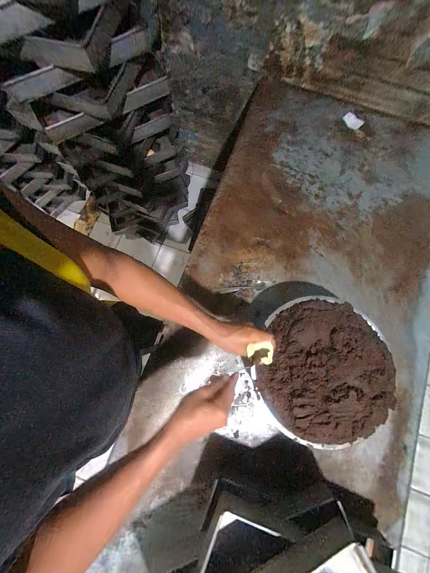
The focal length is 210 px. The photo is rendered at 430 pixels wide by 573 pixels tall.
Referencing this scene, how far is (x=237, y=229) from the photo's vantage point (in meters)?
0.710

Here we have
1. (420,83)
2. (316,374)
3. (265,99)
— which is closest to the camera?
(316,374)

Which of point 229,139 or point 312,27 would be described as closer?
point 312,27

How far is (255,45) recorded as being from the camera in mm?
726

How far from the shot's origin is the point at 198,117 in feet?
3.454

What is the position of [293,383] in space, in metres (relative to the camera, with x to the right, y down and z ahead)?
(0.186, 0.228, 0.487)

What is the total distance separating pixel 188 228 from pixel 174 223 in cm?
10.3

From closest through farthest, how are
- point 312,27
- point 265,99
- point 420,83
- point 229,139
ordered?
point 312,27, point 420,83, point 265,99, point 229,139

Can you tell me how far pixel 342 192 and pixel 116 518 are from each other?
3.219ft

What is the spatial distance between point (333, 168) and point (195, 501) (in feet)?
3.705

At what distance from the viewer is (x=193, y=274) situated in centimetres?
66.2

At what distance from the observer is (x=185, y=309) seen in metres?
0.424

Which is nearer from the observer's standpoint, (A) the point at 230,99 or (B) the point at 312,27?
(B) the point at 312,27

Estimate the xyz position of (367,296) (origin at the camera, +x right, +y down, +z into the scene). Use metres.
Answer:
(0.531, 0.034, 0.722)

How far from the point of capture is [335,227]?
711mm

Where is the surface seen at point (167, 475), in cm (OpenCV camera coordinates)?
(-13.2, 52.1, 57.0)

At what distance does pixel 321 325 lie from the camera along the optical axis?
495mm

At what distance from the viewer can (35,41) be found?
1.672 ft

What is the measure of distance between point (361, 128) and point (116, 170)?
0.974 meters

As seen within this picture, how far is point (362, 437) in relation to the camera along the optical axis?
1.547 ft

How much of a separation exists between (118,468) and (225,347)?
0.840ft

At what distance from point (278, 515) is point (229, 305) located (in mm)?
505

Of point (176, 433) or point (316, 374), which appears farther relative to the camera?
point (316, 374)
